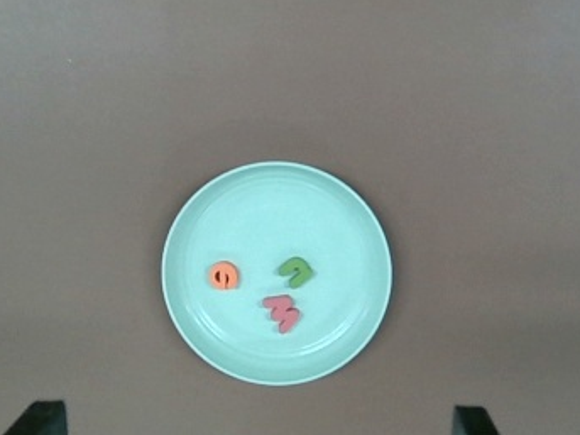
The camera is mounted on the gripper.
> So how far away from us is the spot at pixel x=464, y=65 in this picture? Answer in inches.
21.8 inches.
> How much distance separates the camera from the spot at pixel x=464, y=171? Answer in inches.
22.4 inches.
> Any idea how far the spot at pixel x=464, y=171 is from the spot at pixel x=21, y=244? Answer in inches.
15.9 inches.
